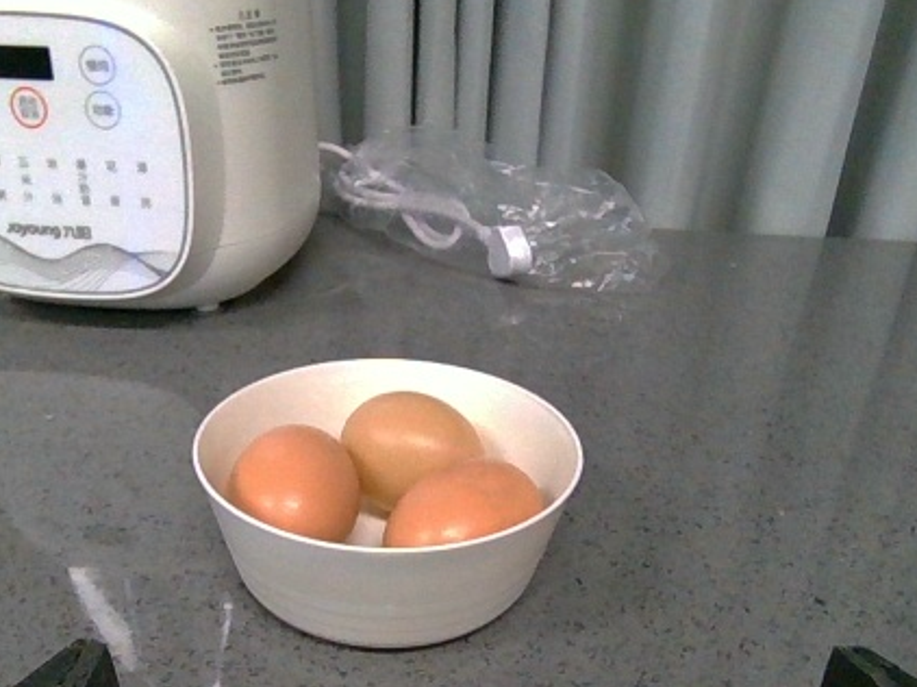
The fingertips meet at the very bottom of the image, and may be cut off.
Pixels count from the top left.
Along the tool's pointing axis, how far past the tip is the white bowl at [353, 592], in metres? 0.111
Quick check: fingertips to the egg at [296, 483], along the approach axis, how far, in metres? 0.152
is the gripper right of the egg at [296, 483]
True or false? true
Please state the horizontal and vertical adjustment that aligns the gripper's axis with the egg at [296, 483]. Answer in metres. 0.035 left, 0.066 down
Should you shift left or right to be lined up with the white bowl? left
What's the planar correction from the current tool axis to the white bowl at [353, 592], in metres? 0.016 left, 0.076 down
